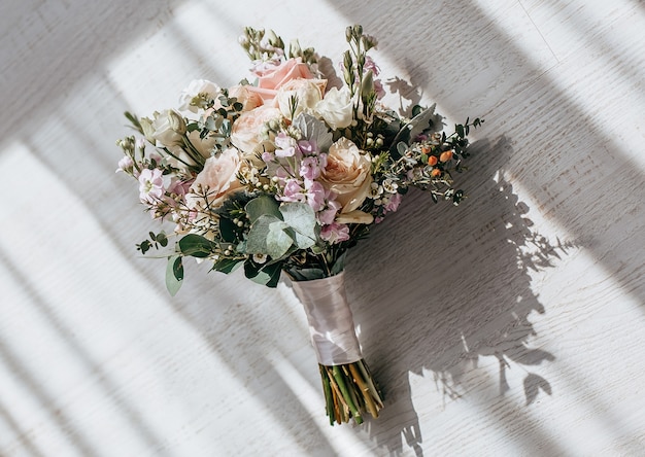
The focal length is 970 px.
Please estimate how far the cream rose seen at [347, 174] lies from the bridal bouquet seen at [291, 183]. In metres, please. 0.056 metres
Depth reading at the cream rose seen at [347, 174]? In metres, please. 0.904 metres
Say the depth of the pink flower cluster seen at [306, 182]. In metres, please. 0.881 metres
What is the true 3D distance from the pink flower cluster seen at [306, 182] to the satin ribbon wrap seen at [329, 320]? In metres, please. 0.211 metres
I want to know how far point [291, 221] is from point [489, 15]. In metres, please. 0.324 metres
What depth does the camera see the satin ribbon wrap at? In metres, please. 1.037 metres
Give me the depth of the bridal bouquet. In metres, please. 0.887 metres
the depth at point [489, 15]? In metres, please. 1.017 metres
